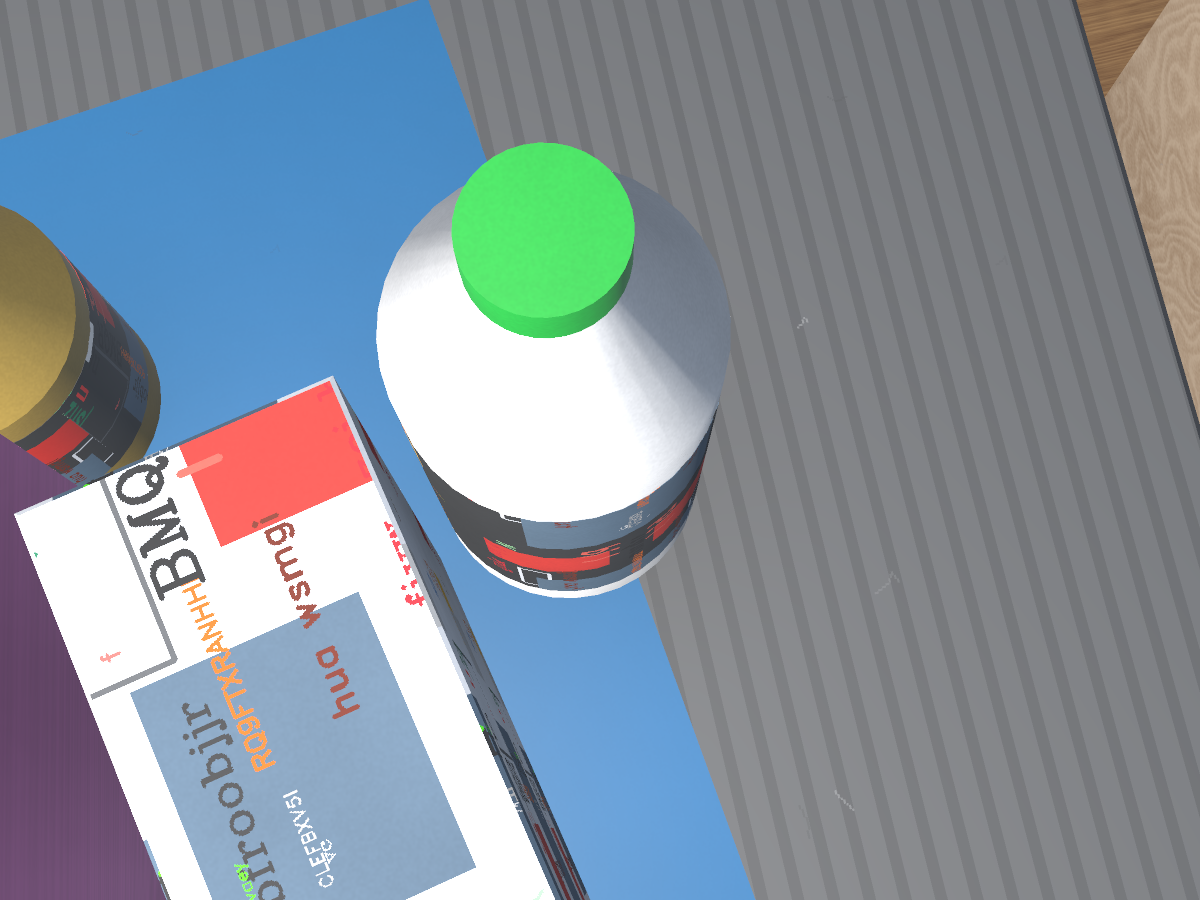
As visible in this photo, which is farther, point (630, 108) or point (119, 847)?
point (630, 108)

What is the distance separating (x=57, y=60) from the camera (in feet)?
1.78

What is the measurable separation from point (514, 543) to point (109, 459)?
0.13m

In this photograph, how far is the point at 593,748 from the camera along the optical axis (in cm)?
50.3

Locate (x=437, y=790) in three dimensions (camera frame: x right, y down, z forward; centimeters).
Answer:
(-2.5, 5.3, 29.7)

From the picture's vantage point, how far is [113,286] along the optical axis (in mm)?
528

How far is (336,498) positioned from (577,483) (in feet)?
0.23

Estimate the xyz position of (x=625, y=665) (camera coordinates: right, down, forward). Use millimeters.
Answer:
(7, 57, 507)

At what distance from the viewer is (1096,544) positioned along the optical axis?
51.3 cm

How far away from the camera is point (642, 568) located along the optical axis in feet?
1.64

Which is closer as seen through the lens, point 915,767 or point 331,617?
point 331,617

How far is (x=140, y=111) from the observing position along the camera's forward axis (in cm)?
53.9

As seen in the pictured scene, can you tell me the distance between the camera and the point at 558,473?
0.36 metres

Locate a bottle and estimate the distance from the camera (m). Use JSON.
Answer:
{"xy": [557, 367], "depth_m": 0.338}

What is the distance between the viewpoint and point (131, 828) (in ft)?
1.49

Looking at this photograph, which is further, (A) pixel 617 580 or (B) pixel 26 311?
(A) pixel 617 580

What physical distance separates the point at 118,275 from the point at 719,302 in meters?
0.22

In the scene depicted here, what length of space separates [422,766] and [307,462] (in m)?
0.05
